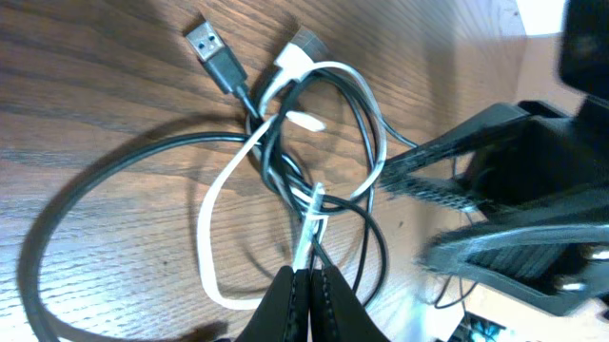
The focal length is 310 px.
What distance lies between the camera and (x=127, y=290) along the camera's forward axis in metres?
0.134

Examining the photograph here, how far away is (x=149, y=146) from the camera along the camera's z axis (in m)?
0.129

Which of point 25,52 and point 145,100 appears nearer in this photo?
point 25,52

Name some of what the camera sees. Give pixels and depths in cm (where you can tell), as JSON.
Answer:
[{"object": "white plug", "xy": [297, 51], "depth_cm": 17.7}, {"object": "cables", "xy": [286, 161]}, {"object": "black USB plug", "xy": [211, 47], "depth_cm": 13.8}]

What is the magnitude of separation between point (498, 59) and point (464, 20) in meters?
0.271

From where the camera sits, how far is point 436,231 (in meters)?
0.504

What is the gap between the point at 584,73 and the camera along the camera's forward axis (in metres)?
0.130

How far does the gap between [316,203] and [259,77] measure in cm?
9.2

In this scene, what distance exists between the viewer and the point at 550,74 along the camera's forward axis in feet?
2.639

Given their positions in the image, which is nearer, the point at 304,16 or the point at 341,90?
the point at 304,16

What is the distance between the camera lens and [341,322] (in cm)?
6.1

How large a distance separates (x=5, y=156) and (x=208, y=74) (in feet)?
0.262

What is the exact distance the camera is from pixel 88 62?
0.358 ft

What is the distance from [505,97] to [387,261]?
2.138 feet

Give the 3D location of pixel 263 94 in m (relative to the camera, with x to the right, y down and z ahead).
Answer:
(-0.024, -0.042, 0.169)

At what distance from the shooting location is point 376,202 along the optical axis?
1.022 feet

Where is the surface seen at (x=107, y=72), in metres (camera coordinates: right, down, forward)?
(-0.075, -0.037, 0.114)

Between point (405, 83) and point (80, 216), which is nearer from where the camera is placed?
point (80, 216)
